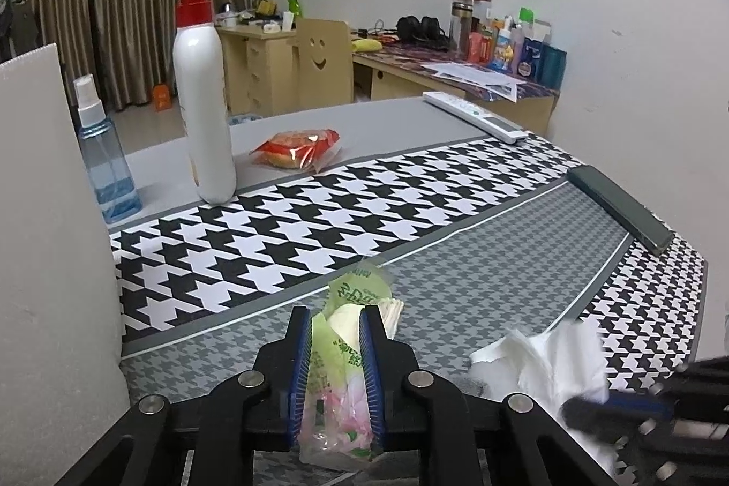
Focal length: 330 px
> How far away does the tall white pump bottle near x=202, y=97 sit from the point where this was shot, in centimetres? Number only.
20.9
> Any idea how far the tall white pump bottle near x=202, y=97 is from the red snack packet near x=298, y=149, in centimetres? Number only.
11.3
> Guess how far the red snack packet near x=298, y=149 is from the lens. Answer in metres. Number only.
0.303
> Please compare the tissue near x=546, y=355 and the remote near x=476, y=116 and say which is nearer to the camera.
tissue
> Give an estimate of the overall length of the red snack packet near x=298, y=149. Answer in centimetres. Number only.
8.7
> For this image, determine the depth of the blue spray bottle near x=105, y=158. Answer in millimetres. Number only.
221
